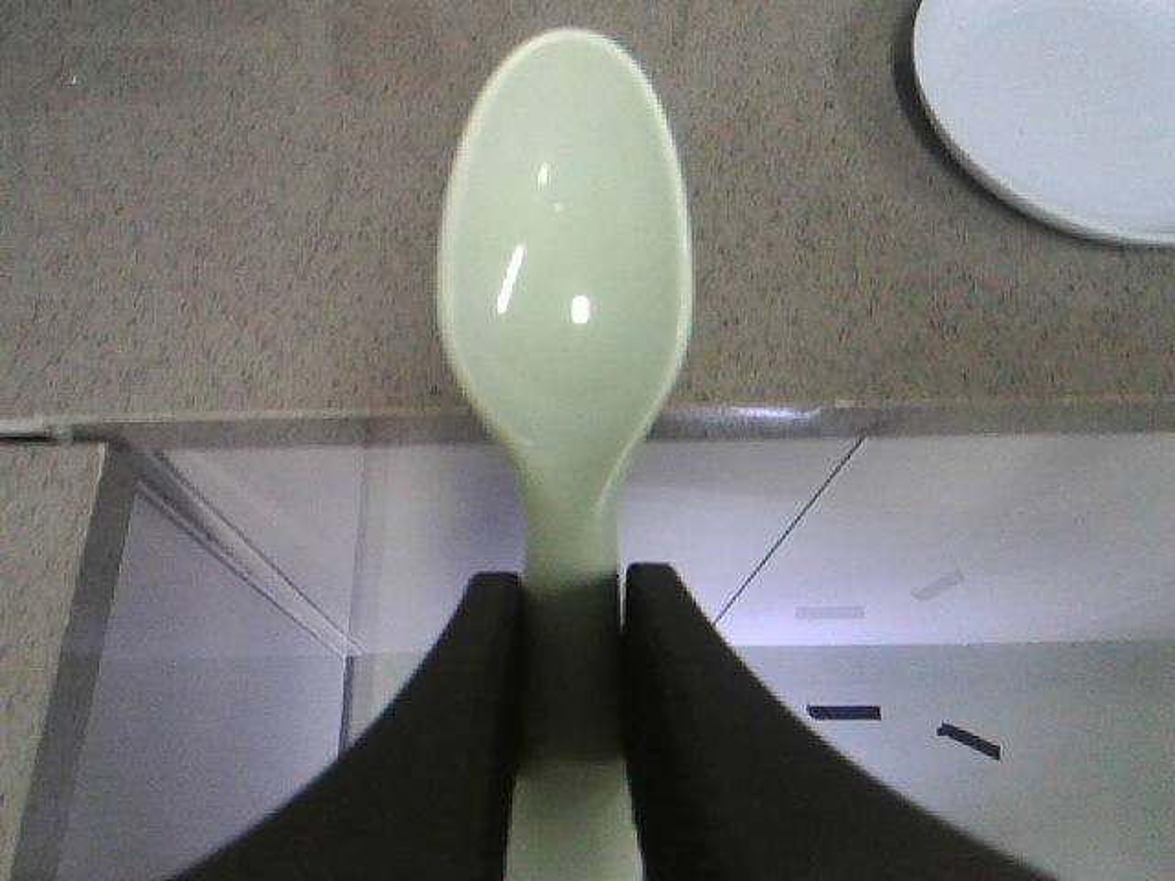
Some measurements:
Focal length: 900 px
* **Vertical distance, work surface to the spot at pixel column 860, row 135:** 0 millimeters
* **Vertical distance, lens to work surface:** 412 millimeters
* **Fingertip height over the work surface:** 291 millimeters
